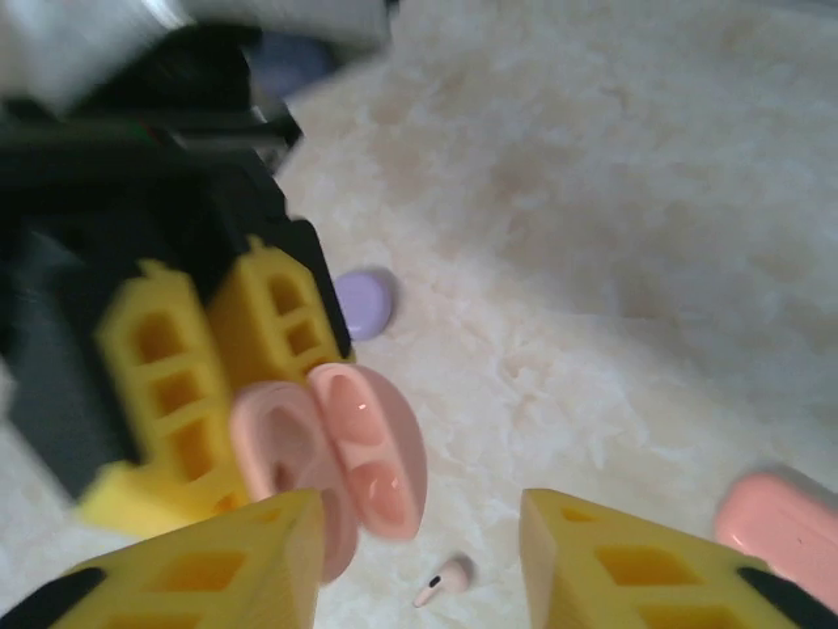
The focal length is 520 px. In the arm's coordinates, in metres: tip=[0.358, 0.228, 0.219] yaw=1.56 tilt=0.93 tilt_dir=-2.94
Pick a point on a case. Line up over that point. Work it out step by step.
Case: at (321, 457)
Going straight down, the gripper lands at: (527, 548)
Error right in the picture: about -0.027 m
Error up in the picture: about 0.015 m
Picture right, in the arm's axes = (cos(yaw), sin(yaw)) = (cos(1.56), sin(1.56)) = (0.011, 1.000)
Picture up, in the arm's axes = (-sin(yaw), cos(yaw)) = (-1.000, 0.011)
Move = error right * picture right + error up * picture up = -0.027 * (0.011, 1.000) + 0.015 * (-1.000, 0.011) = (-0.015, -0.027) m
New position = tip + move = (0.358, 0.228) + (-0.015, -0.027) = (0.343, 0.201) m
Distance to move = sqrt((-0.015)^2 + (-0.027)^2) = 0.031 m
Lined up already (within 0.02 m)? 0.031 >= 0.02, so no
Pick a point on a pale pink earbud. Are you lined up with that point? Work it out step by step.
Pale pink earbud: at (447, 578)
Going straight down, the gripper lands at: (527, 548)
Error right in the picture: about -0.043 m
Error up in the picture: about -0.014 m
Picture right, in the arm's axes = (cos(yaw), sin(yaw)) = (cos(1.56), sin(1.56)) = (0.011, 1.000)
Picture up, in the arm's axes = (-sin(yaw), cos(yaw)) = (-1.000, 0.011)
Move = error right * picture right + error up * picture up = -0.043 * (0.011, 1.000) + (-0.014) * (-1.000, 0.011) = (0.014, -0.043) m
New position = tip + move = (0.358, 0.228) + (0.014, -0.043) = (0.372, 0.185) m
Distance to move = sqrt(0.014^2 + (-0.043)^2) = 0.045 m
Lined up (within 0.02 m)? 0.045 >= 0.02, so no
